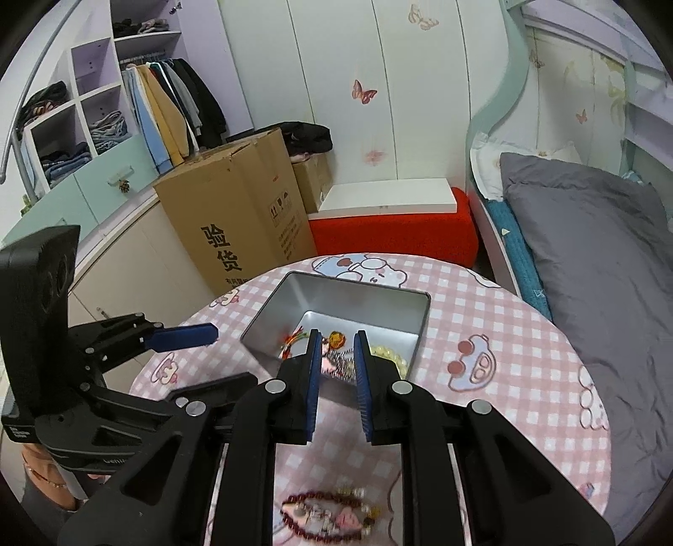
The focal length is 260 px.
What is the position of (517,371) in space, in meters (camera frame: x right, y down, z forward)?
(0.173, 0.094, 0.191)

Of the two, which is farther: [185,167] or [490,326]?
[185,167]

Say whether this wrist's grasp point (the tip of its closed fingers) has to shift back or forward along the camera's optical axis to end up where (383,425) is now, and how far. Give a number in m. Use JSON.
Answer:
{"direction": "back", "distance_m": 0.063}

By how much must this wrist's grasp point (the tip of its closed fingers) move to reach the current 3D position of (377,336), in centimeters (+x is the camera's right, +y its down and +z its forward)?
(4.2, 2.9, 13.2)

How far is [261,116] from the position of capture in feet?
3.867

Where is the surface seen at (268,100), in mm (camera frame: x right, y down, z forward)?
(-354, -909, 1111)

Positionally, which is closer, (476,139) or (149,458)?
(149,458)

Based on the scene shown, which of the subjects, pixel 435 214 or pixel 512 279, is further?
pixel 435 214

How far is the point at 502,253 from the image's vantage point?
0.743 meters

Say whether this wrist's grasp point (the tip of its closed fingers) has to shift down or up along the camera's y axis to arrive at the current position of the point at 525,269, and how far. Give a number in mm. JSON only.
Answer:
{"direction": "up", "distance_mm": 47}

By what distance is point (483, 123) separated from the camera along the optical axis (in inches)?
37.29

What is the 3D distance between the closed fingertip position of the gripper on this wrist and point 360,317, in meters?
0.143

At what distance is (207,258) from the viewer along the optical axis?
3.216 ft

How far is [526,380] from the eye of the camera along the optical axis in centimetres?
18.1

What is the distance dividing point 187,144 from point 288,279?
3.529 ft

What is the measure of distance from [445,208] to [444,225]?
7.8cm

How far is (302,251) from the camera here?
108.2 cm

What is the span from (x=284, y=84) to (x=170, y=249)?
0.964m

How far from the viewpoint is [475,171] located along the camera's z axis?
3.287ft

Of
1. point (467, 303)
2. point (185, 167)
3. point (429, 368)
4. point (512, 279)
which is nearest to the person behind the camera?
point (429, 368)

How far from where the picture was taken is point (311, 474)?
167 millimetres

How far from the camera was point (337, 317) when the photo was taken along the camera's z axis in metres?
0.289

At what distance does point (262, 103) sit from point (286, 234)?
2.645ft

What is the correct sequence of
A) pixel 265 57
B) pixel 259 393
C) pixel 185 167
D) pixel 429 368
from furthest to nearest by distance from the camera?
pixel 265 57
pixel 185 167
pixel 429 368
pixel 259 393

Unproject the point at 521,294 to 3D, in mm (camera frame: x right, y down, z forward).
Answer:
(519, 58, 590)

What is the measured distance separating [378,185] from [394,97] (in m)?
0.477

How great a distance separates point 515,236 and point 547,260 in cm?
19.3
